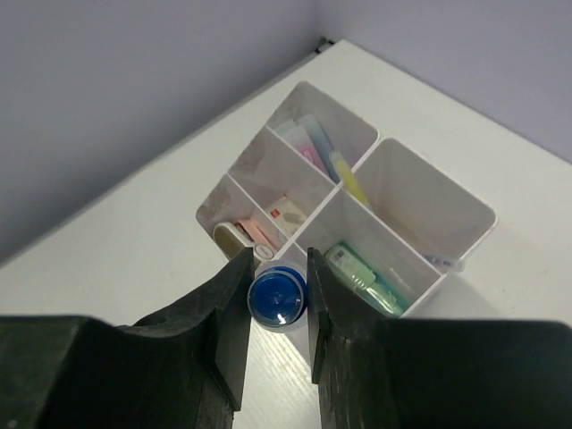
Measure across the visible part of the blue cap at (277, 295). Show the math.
True size: about 2.2 cm
Edge pixels: (277, 266), (277, 327)
Size in the image = 327 - 266 = 61 px
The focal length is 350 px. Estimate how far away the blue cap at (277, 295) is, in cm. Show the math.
Depth = focal length * true size / size in the image = 350 * 2.2 / 61 = 12.6 cm
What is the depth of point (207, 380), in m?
0.070
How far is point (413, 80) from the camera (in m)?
0.474
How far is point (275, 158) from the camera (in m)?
0.327
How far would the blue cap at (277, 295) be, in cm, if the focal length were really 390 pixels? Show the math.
Depth = focal length * true size / size in the image = 390 * 2.2 / 61 = 14.1 cm
